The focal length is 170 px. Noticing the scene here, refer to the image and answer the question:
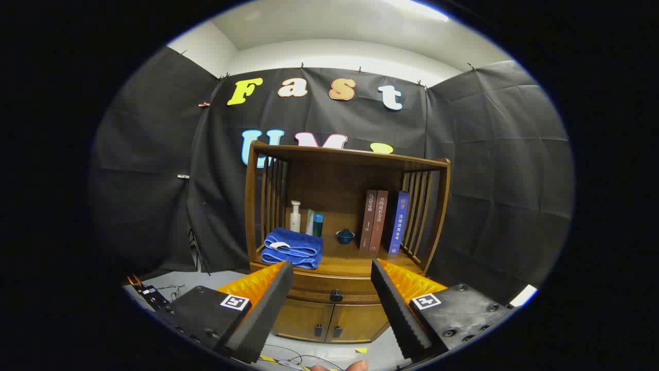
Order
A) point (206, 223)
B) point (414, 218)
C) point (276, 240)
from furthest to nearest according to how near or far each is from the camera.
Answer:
1. point (206, 223)
2. point (414, 218)
3. point (276, 240)

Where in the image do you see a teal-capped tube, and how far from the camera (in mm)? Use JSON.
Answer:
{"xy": [317, 224], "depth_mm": 636}

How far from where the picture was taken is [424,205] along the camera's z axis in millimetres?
505

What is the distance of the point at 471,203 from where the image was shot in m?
0.715

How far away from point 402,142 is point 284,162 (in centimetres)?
82.9

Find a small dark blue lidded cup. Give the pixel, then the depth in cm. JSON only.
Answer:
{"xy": [345, 236], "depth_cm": 65.0}

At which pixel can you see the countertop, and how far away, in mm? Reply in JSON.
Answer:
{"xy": [350, 260], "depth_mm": 523}

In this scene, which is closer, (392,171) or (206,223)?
(392,171)

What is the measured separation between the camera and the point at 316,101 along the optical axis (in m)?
1.037

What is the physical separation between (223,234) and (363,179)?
3.858ft

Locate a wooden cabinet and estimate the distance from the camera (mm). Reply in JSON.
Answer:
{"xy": [340, 216], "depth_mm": 758}

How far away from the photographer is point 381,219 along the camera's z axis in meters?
0.589

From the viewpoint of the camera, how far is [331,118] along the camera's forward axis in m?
1.050

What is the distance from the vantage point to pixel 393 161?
0.444 meters

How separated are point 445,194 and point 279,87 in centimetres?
134.0

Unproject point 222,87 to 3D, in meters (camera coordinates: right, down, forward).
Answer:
(-1.018, -1.098, 0.982)

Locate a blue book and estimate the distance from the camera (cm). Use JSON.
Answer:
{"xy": [398, 221], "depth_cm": 56.9}

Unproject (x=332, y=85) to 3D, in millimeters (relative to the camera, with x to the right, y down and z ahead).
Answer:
(-7, -920, 1032)

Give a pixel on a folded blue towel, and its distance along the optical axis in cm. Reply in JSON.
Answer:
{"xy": [292, 248], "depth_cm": 47.1}

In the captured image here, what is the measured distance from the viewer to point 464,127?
76.2cm

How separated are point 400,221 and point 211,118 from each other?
1.581 metres

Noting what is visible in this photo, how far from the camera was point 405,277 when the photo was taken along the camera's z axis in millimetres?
100

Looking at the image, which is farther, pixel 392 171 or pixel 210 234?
pixel 210 234
